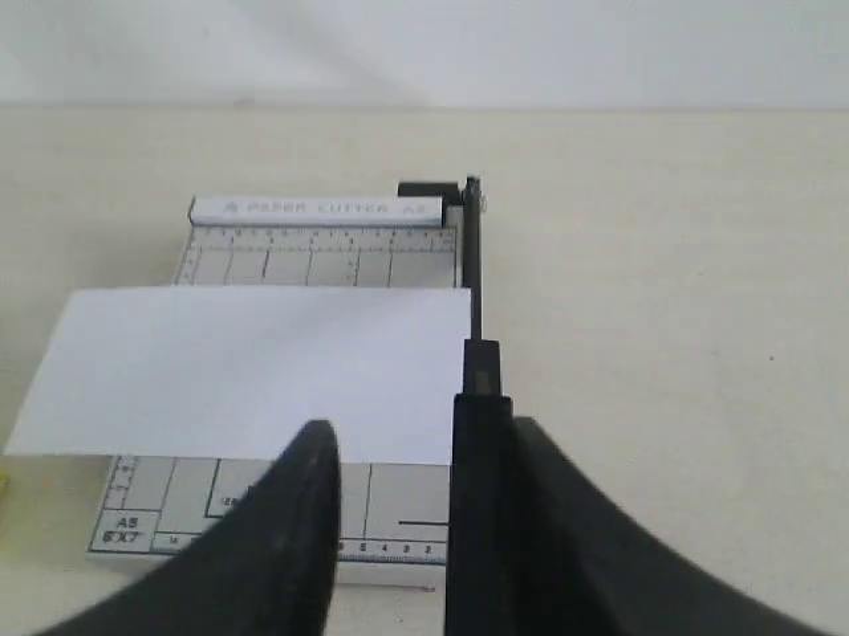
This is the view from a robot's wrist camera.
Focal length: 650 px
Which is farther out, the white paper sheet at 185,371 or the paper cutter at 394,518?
The white paper sheet.
